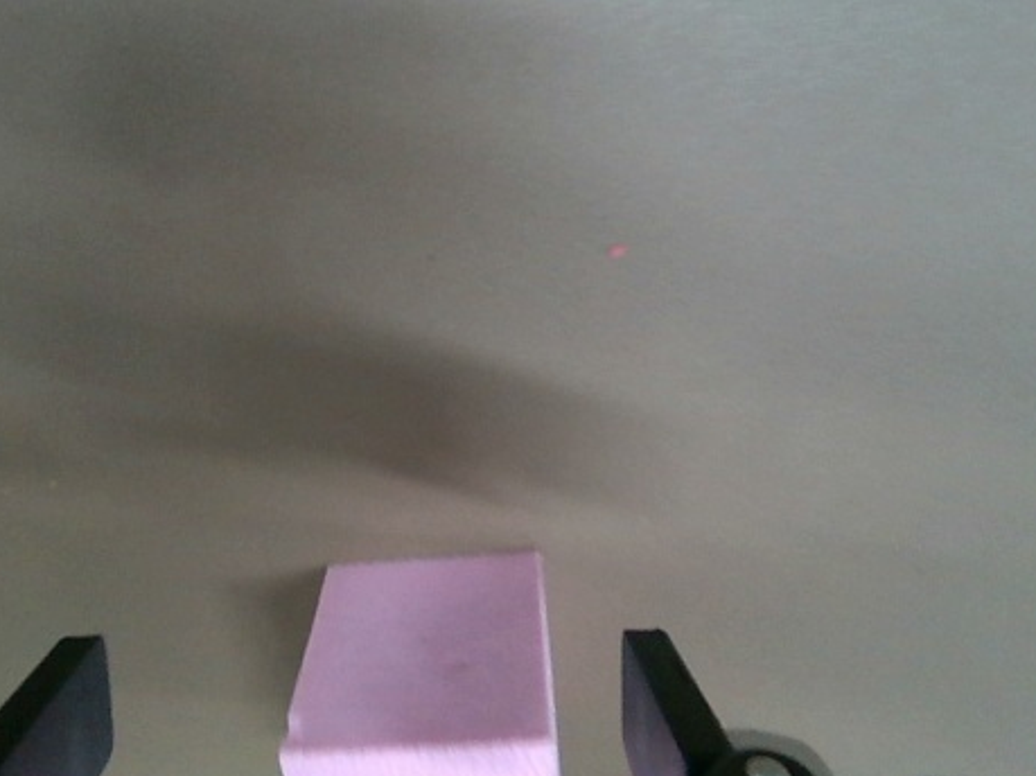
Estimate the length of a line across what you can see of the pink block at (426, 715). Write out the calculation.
Real span ≈ 5.6 cm
Edge pixels: (289, 724), (553, 707)
Span in the image = √((553 − 289)² + (724 − 707)²) = 265 px
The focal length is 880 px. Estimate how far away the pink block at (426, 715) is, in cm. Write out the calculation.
Depth = focal length × real span ÷ span in the image = 880 × 5.6 ÷ 265 = 18.6 cm
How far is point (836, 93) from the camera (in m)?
0.183
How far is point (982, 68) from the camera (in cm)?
17.9
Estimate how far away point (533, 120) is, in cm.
18.9
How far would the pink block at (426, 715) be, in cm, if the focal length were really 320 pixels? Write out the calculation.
Depth = focal length × real span ÷ span in the image = 320 × 5.6 ÷ 265 = 6.8 cm
